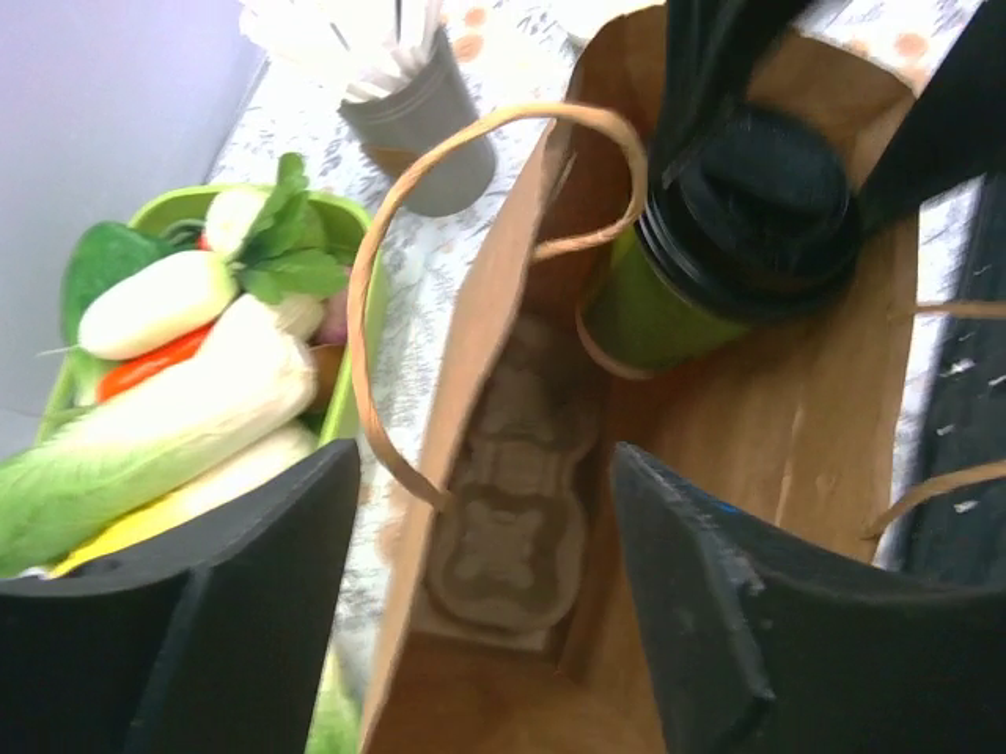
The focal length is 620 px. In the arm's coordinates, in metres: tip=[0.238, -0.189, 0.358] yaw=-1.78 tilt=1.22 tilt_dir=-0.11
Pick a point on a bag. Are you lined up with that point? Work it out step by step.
Bag: at (777, 423)
Where the gripper would land, going straight down: (607, 548)
Error right in the image ≈ 0.088 m
Error up in the image ≈ 0.033 m
Image right, in the arm's axes = (cos(yaw), sin(yaw)) = (cos(-1.78), sin(-1.78)) = (-0.208, -0.978)
Image up, in the arm's axes = (-sin(yaw), cos(yaw)) = (0.978, -0.208)
Move = error right × image right + error up × image up = 0.088 × (-0.208, -0.978) + 0.033 × (0.978, -0.208) = (0.014, -0.093) m
New position = tip + move = (0.238, -0.189) + (0.014, -0.093) = (0.252, -0.282) m
Length of the move = √(0.014² + (-0.093)²) = 0.094 m
Lined up (within 0.02 m)? 0.094 ≥ 0.02, so no
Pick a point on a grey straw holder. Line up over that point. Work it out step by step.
Grey straw holder: at (400, 126)
Where the gripper would land, going straight down: (607, 548)
Error right in the image ≈ -0.128 m
Error up in the image ≈ 0.303 m
Image right, in the arm's axes = (cos(yaw), sin(yaw)) = (cos(-1.78), sin(-1.78)) = (-0.208, -0.978)
Image up, in the arm's axes = (-sin(yaw), cos(yaw)) = (0.978, -0.208)
Move = error right × image right + error up × image up = -0.128 × (-0.208, -0.978) + 0.303 × (0.978, -0.208) = (0.323, 0.062) m
New position = tip + move = (0.238, -0.189) + (0.323, 0.062) = (0.561, -0.127) m
Length of the move = √(0.323² + 0.062²) = 0.329 m
Lined up to begin with (within 0.02 m)? 0.329 ≥ 0.02, so no
